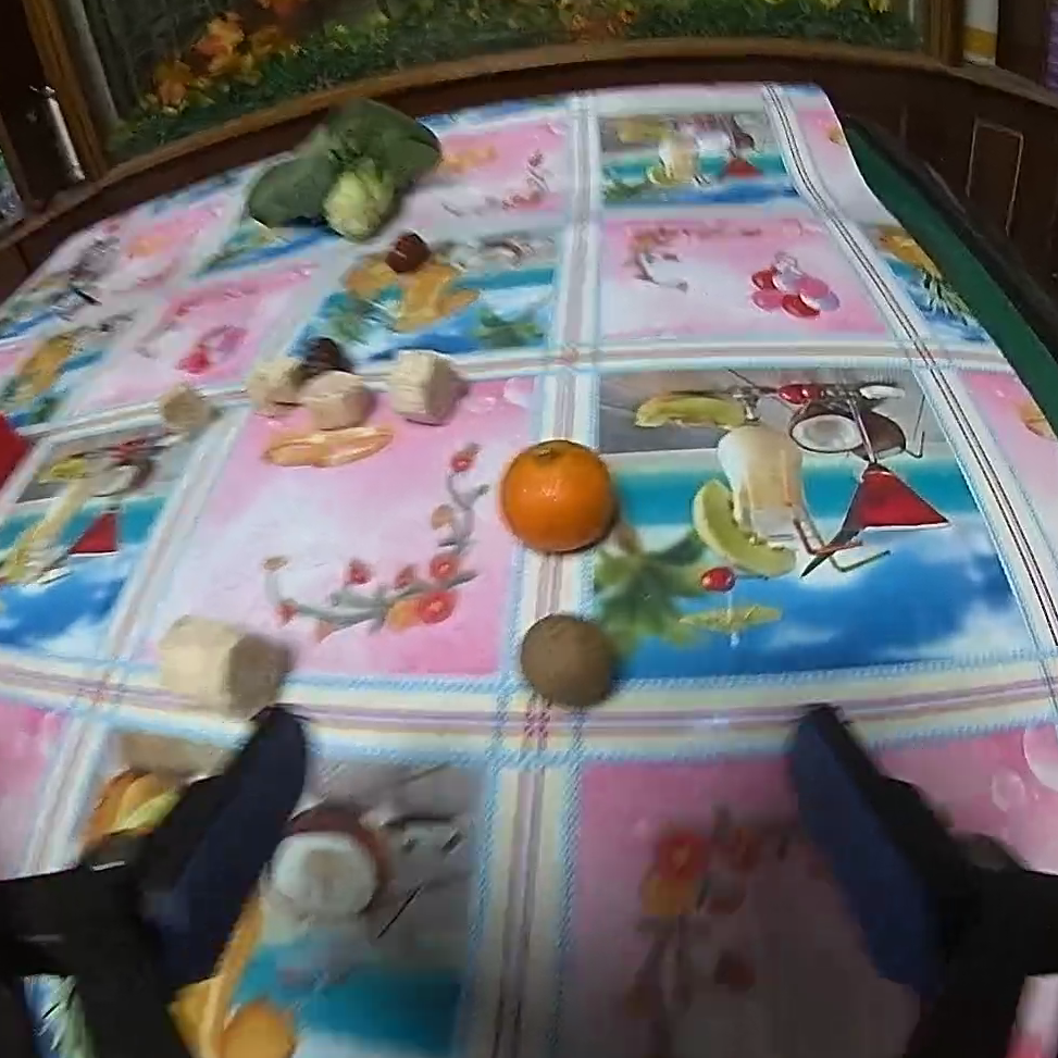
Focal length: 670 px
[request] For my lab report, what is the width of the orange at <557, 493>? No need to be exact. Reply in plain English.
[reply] The orange at <557, 493> has a width of 3 centimeters.
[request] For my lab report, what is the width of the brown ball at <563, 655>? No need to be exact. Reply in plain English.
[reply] The brown ball at <563, 655> has a width of 2 centimeters.
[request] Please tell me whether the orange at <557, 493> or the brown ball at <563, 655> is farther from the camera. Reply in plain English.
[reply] Of the two, the orange at <557, 493> and the brown ball at <563, 655>, the farther is the orange.
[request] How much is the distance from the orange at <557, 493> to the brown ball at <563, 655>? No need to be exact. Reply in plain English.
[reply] The vector from the orange at <557, 493> to the brown ball at <563, 655> has a length of 5 centimeters.
